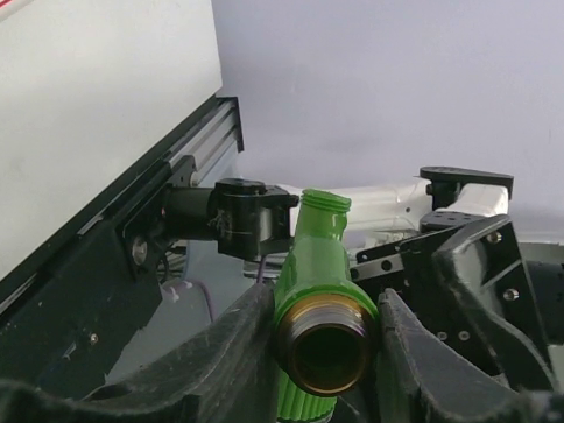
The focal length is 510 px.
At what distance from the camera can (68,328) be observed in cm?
44.9

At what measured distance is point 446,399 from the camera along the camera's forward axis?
0.066 m

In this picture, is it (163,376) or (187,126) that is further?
(187,126)

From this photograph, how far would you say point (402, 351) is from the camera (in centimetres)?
9.1

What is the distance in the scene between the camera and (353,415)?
0.271 m

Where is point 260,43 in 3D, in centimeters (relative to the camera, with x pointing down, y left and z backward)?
(-26.1, 3.1, -81.3)

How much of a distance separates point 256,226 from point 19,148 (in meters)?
0.230

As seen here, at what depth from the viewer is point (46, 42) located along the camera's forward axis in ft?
1.386

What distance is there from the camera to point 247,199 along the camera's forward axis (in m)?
0.541

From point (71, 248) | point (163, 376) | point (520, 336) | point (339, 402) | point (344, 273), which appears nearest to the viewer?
point (163, 376)

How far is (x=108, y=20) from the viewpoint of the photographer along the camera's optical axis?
50.6cm

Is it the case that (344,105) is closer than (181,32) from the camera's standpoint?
No

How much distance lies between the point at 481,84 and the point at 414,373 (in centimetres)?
79.8

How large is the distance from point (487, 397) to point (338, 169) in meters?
0.860

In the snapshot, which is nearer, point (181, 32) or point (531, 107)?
point (181, 32)

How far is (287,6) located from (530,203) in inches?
21.54

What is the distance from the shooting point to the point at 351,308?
120 mm

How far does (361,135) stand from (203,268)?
13.77 inches

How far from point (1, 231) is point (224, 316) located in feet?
1.057

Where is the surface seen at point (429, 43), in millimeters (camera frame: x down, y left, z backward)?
(-256, -226, -764)

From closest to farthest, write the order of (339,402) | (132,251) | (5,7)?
(339,402) → (5,7) → (132,251)

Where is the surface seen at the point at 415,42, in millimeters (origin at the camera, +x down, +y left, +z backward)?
(-258, -205, -766)

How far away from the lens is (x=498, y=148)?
0.841 meters
